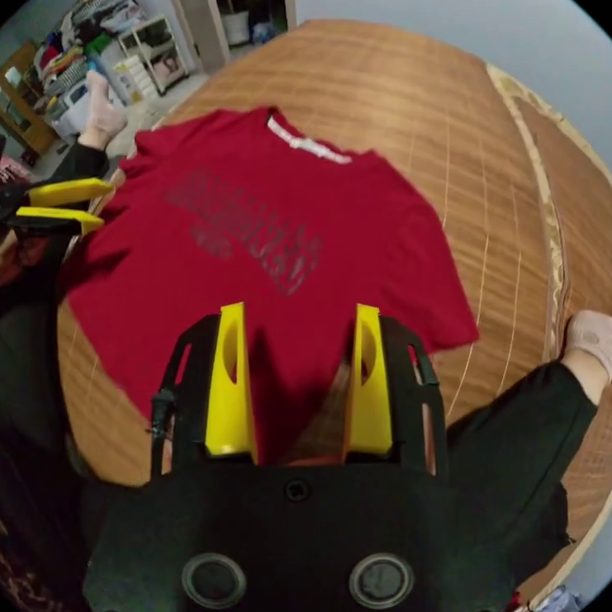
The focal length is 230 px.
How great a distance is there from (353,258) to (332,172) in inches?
6.16

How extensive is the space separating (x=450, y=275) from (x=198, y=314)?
35.5cm

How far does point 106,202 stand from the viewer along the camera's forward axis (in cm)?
34.3

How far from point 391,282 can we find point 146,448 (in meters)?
0.431

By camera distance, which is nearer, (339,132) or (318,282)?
(318,282)

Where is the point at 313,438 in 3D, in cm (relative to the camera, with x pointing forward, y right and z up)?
(25.4, 1.0, -16.2)

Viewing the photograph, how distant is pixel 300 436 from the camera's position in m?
0.255

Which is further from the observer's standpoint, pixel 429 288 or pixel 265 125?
pixel 265 125

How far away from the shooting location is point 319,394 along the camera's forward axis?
0.265m

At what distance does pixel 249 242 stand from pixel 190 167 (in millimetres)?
215

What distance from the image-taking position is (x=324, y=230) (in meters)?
0.311

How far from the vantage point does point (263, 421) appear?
0.848 feet

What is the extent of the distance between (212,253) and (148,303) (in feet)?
0.412

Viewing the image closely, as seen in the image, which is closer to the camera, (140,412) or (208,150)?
(140,412)

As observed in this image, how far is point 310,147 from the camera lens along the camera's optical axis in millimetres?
349

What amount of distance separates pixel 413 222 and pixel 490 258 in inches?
5.66

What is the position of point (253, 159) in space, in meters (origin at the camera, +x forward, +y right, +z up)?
(0.347, -0.088, 0.253)

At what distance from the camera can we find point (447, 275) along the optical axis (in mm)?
289

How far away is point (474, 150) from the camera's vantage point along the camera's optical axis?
0.353 m

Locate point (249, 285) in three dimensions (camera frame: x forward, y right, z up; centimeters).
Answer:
(30.0, -7.6, 2.8)

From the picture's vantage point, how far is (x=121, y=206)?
332 mm
